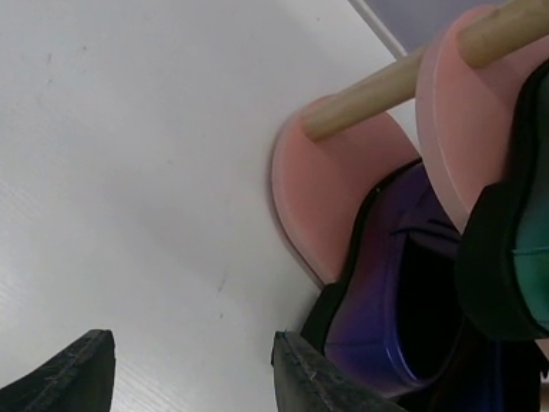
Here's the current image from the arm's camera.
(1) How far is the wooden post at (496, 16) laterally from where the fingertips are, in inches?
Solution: Right: 6.9 inches.
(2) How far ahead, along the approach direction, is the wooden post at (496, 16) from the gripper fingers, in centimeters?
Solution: 25.0 centimeters.
